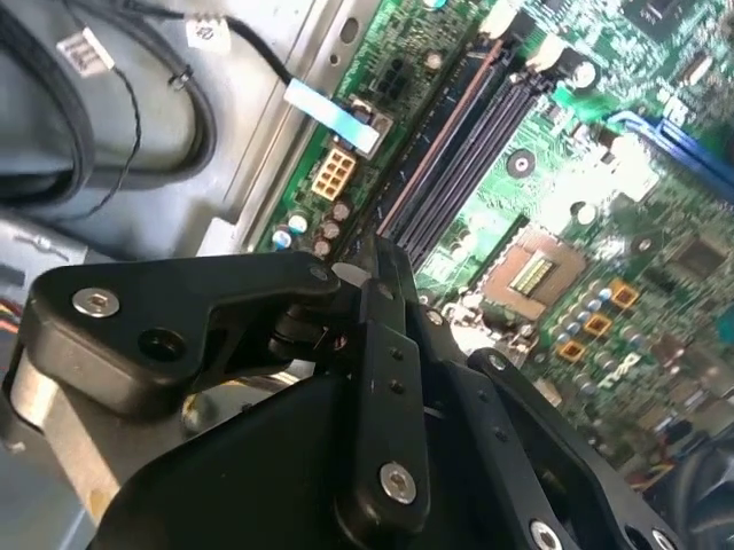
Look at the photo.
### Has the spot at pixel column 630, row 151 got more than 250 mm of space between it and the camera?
no

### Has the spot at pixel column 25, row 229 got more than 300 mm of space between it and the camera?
no

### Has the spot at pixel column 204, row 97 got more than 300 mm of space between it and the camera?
no

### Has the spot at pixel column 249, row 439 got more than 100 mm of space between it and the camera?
no

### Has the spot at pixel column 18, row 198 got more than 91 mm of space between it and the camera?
yes

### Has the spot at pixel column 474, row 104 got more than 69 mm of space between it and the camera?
yes

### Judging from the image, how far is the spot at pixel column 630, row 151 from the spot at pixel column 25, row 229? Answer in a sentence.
The estimated distance from the spot at pixel column 25, row 229 to the spot at pixel column 630, row 151 is 227 mm.

